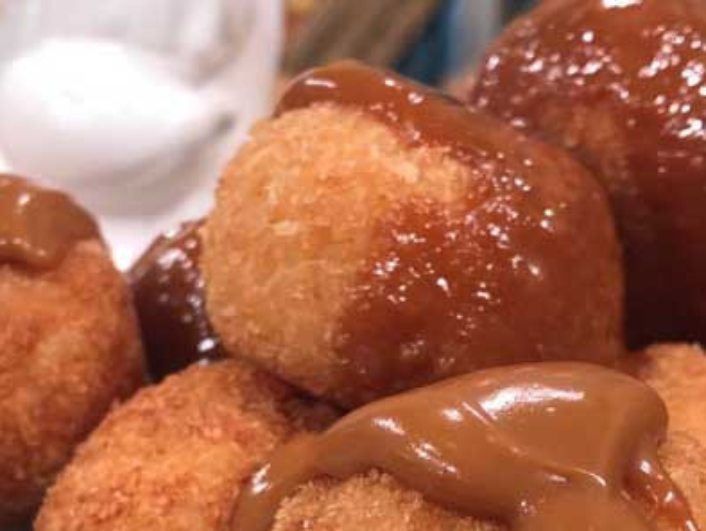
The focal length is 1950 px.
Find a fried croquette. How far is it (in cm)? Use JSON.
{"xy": [407, 250], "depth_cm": 21.5}
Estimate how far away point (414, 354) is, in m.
0.215
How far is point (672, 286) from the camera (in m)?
0.240
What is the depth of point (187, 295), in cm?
25.5
